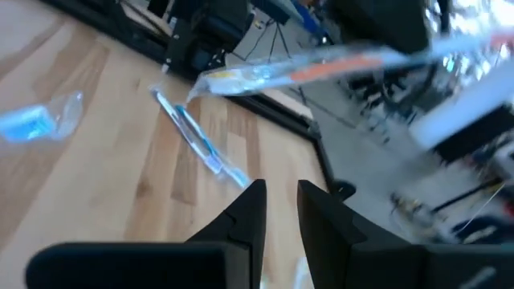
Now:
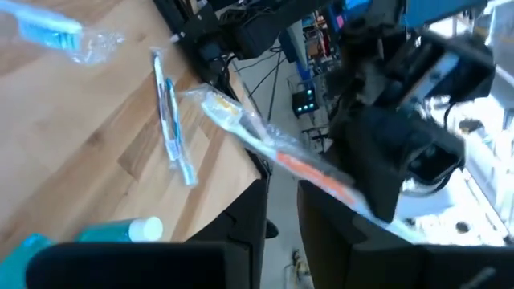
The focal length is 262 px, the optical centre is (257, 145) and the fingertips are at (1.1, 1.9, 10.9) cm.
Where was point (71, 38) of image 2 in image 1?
[41, 122]
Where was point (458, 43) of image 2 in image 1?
out of view
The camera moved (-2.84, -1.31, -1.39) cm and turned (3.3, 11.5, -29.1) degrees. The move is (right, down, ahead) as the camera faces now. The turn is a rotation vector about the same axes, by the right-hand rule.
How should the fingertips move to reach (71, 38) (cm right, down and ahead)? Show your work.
Same point in image 1: (41, 122)
Lens distortion: small
With the camera's turn undone = (41, 122) rotated by (-3.3, -11.5, 29.1) degrees = (-13, -2)
Disparity in x = -13 − 71 = -84 px
Pixels from centre = -13 − 257 = -270 px
Depth = (focal length × move right − pixels from centre × move ahead) / disparity = (262 × (-2.84) − (-270) × (-1.39)) / (-84) = (-744.08 − 375.3) / (-84) = -1119.38 / (-84) = 13.3 cm
Right of the camera = (x − centre x) × depth / focal length = (71 − 257) × 13.3 / 262 = -9.4 cm
Down from the camera = (y − centre y) × depth / focal length = (38 − 145) × 13.3 / 262 = -5.4 cm
From the fingertips = (right, down, depth) − fingertips = (-9.4, -5.4, 13.3) − (1.1, 1.9, 10.9) = (-10.5, -7.3, 2.4) cm
Between the fingers? no
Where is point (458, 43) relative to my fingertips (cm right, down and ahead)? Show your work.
Same point in image 1: out of view, so can't triangulate
Estimated depth ≈ 16.0 cm
Right of the camera ≈ 12.5 cm
Down from the camera ≈ -6.3 cm
From the fingertips = (right, down, depth) − fingertips = (12.5, -6.3, 16.0) − (1.1, 1.9, 10.9) = (11.4, -8.2, 5.1) cm
Between the fingers? no
